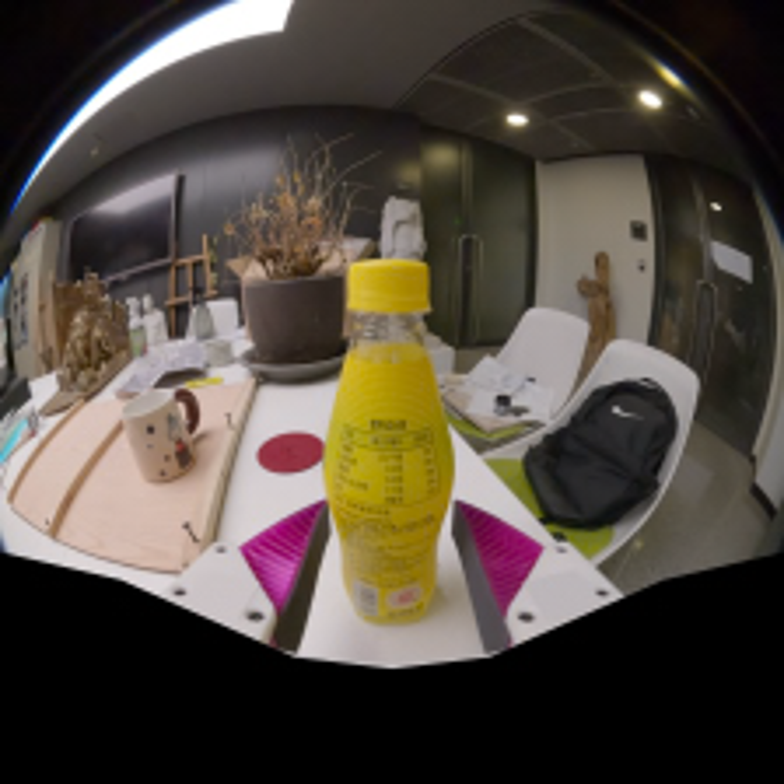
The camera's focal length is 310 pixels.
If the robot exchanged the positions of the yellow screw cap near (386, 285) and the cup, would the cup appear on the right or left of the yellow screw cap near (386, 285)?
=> Right.
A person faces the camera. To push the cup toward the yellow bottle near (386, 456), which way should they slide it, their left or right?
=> Left.
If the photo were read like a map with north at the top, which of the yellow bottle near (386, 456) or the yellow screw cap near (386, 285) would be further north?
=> The yellow screw cap.
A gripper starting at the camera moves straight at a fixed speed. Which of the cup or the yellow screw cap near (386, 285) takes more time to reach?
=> The cup.
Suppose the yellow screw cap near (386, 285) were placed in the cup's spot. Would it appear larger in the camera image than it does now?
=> No.
